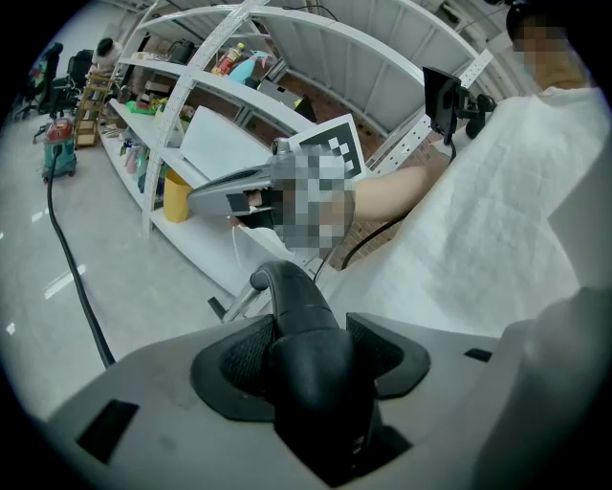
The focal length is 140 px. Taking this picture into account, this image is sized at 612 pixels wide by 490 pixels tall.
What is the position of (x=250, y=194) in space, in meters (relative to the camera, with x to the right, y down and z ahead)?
(-0.063, -0.053, 0.141)

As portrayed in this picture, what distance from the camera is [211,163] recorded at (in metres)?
0.505

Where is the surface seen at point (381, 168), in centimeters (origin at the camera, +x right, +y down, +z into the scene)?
(22.9, -24.9, 41.4)

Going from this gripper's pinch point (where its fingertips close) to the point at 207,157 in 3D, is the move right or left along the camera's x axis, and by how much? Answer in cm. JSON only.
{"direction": "left", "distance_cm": 45.3}

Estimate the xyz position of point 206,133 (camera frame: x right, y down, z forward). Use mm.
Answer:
(-451, -483, 452)

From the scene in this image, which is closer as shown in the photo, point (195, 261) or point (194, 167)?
point (194, 167)

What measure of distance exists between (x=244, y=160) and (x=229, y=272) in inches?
24.60

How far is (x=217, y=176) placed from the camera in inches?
20.64

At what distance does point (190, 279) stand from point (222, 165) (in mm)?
708

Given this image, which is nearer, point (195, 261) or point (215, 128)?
point (215, 128)

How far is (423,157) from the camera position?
0.875 metres

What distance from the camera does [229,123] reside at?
1.468 feet

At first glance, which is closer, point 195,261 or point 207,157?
point 207,157

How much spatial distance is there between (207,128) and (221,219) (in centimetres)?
62.3

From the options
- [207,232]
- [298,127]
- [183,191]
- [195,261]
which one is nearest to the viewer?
[298,127]

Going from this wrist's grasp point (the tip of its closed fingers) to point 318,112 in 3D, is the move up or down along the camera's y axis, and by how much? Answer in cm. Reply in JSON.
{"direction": "up", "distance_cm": 103.4}

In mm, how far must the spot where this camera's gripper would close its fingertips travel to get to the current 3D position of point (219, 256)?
901

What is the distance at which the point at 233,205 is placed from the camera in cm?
13.8

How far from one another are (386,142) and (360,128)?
0.252 m

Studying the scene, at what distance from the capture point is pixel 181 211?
2.266ft

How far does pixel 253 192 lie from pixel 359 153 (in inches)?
4.53

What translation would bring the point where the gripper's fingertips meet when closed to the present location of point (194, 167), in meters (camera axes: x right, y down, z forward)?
(-0.533, -0.404, 0.397)

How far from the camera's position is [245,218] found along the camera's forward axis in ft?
0.625

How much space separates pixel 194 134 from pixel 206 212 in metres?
0.681

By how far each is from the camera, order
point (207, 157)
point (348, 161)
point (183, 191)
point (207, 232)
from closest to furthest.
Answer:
1. point (348, 161)
2. point (207, 157)
3. point (183, 191)
4. point (207, 232)

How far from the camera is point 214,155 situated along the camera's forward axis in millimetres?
494

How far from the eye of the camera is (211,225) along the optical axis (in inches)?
34.51
